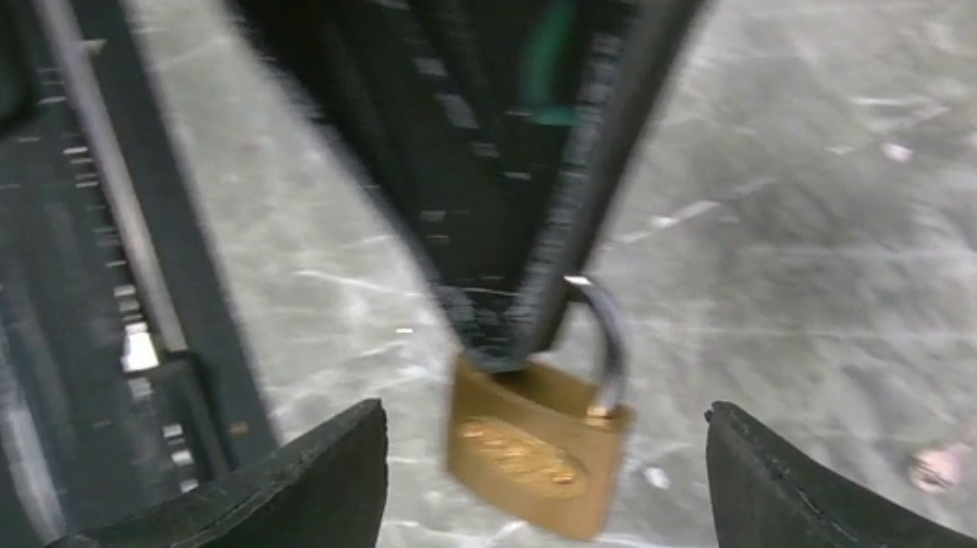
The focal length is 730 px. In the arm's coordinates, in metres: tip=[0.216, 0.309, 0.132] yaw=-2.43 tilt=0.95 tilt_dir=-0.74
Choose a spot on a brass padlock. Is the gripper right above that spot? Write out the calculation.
Brass padlock: at (534, 435)
Where the gripper would land: (544, 419)
Gap right in the picture ~ 0.001 m
Gap up in the picture ~ -0.002 m
Picture right, in the arm's axes = (cos(yaw), sin(yaw)) = (cos(-2.43), sin(-2.43)) = (-0.757, -0.653)
Picture up, in the arm's axes = (-sin(yaw), cos(yaw)) = (0.653, -0.757)
Move = gap right * picture right + gap up * picture up = 0.001 * (-0.757, -0.653) + (-0.002) * (0.653, -0.757) = (-0.002, 0.001) m
Target = tip + move = (0.216, 0.309) + (-0.002, 0.001) = (0.214, 0.310) m
Length of the move = sqrt((-0.002)**2 + 0.001**2) = 0.002 m
Lined up (within 0.02 m)? 0.002 < 0.02, so yes
